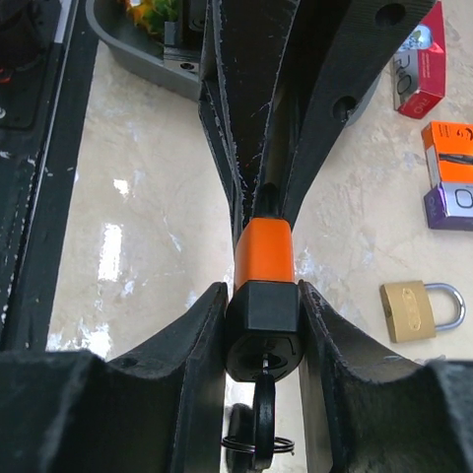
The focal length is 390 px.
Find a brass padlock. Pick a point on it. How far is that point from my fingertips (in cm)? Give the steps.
Where the fingertips would meet: pixel (263, 289), depth ≈ 14.9 cm
Brass padlock: pixel (409, 314), depth ≈ 43.6 cm
Ahead = object depth − fingertip depth = 43.6 − 14.9 = 28.7 cm
Right of the fingertips ≈ 16.2 cm
Down from the fingertips ≈ 6.4 cm
Distance = √(ahead² + right² + down²) = √(28.7² + 16.2² + 6.4²) = 33.6 cm
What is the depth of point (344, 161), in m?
0.505
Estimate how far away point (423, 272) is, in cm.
47.5
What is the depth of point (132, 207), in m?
0.437
